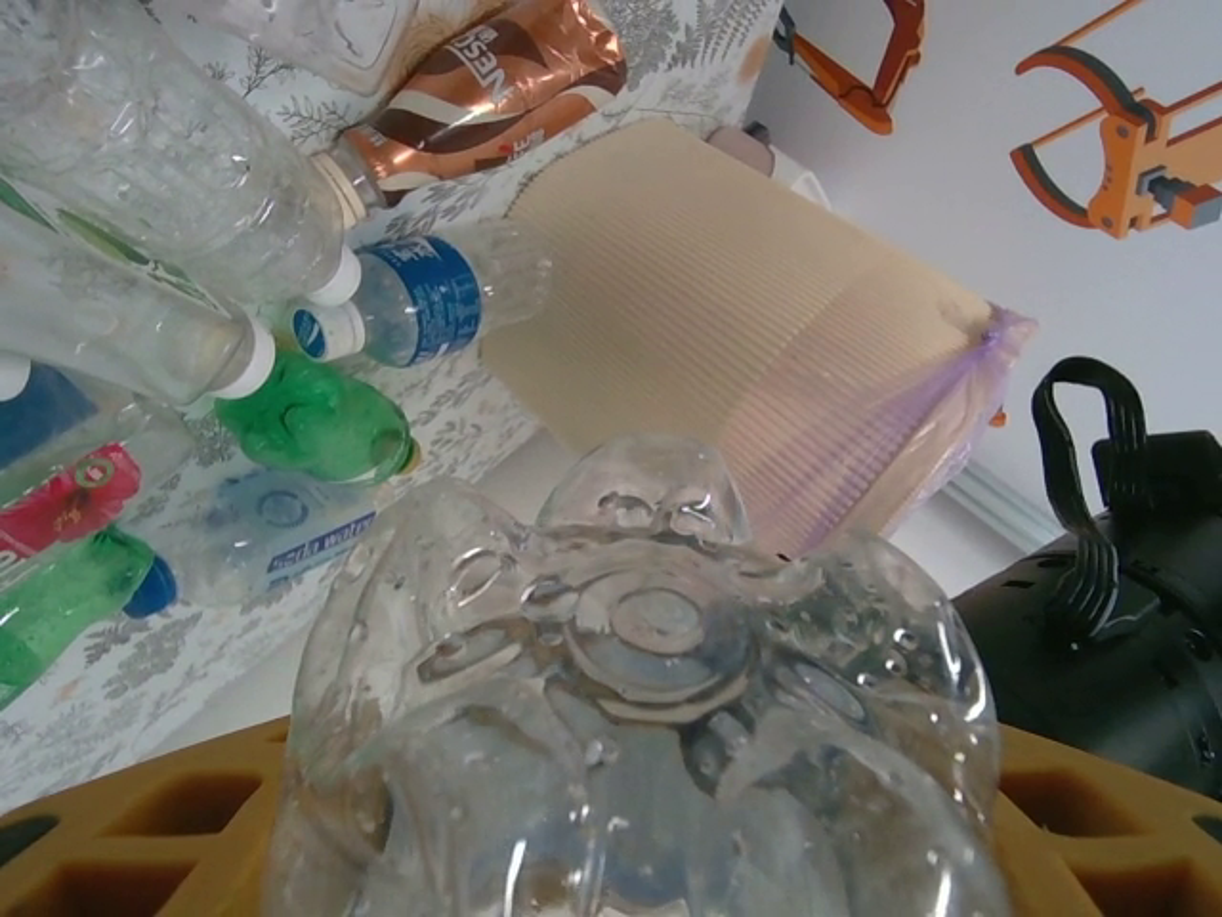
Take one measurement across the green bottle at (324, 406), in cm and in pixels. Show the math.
Physical span ≈ 5.4 cm
Edges: (298, 469), (339, 372)
Span in the image = √((339 - 298)² + (469 - 372)²) = 105 px
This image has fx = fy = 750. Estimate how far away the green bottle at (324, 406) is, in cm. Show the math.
Depth = focal length · physical span / span in the image = 750 · 5.4 / 105 = 38.6 cm
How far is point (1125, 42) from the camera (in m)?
0.53
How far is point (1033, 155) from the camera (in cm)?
61.4
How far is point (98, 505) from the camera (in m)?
0.29
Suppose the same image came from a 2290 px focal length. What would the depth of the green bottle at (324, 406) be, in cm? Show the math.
Depth = focal length · physical span / span in the image = 2290 · 5.4 / 105 = 117.8 cm
